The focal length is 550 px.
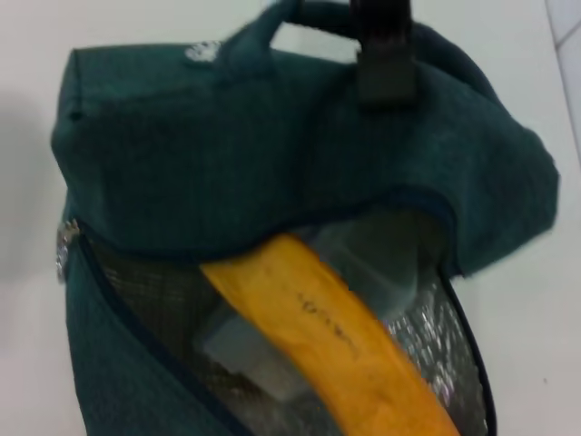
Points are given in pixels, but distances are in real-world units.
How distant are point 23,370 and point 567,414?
386 mm

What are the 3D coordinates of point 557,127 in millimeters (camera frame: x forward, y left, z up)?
(556, -262, 93)

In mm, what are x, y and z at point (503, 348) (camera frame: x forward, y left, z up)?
(431, -161, -100)

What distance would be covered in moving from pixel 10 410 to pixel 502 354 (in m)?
0.340

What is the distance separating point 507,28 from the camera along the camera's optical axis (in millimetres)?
598

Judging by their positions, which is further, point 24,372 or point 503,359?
point 503,359

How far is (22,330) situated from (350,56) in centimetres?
34.4

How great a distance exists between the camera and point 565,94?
561mm

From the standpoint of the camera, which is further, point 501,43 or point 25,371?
point 501,43

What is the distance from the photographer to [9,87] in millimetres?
385

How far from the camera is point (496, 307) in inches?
17.54

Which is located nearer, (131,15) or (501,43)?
(131,15)

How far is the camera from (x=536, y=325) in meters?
0.451

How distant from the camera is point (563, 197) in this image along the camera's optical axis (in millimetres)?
522

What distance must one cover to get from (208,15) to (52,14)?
0.402ft

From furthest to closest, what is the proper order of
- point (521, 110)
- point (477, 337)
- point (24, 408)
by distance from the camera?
1. point (521, 110)
2. point (477, 337)
3. point (24, 408)

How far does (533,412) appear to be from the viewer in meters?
0.416

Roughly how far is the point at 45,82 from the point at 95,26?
6.7 cm

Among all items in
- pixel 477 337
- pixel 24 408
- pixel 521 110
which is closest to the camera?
pixel 24 408

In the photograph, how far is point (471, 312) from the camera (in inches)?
17.12

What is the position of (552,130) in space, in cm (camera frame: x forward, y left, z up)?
(55.3, -25.5, 8.9)

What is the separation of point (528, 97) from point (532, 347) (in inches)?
10.27

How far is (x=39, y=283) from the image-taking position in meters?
0.336
